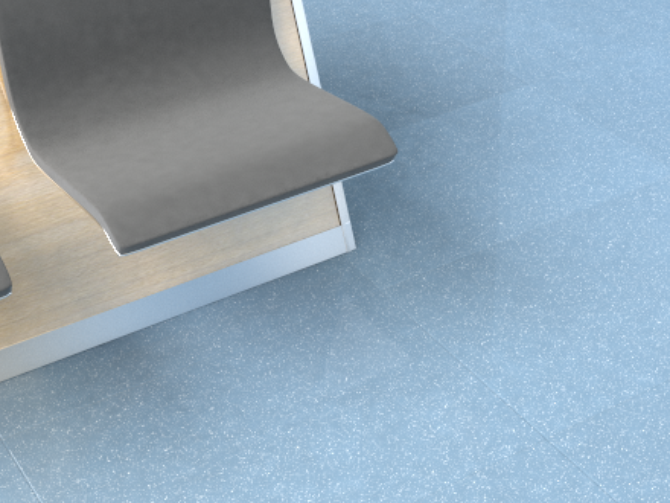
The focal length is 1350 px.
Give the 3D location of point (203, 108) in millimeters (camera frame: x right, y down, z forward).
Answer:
(-224, -243, 2310)

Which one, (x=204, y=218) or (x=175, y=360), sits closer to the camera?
(x=204, y=218)

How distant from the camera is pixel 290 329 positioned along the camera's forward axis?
2.42 m

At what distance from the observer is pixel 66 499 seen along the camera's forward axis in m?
2.09

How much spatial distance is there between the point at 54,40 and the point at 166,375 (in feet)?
1.95

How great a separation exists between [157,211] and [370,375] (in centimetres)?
51

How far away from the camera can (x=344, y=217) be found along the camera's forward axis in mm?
2604

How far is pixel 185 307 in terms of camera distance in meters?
2.47

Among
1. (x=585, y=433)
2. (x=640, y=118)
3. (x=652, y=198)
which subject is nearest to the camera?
(x=585, y=433)

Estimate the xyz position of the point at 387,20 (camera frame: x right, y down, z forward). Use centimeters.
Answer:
(14, -59, 348)

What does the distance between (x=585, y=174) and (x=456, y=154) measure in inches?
11.1

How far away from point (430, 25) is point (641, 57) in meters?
0.54

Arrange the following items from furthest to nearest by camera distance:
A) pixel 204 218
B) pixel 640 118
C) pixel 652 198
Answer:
pixel 640 118 → pixel 652 198 → pixel 204 218

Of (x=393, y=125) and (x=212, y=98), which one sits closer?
(x=212, y=98)

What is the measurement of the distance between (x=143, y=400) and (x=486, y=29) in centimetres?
157

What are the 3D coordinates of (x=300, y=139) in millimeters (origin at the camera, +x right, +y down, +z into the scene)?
(-55, -178, 2160)

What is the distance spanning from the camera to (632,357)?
2.33 m

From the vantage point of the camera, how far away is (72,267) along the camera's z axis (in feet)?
7.74

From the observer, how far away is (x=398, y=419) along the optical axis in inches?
87.1

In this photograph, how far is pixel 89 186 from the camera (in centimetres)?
207

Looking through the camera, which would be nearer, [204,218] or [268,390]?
[204,218]

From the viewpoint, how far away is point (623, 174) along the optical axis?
2824 millimetres

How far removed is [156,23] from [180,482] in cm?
78
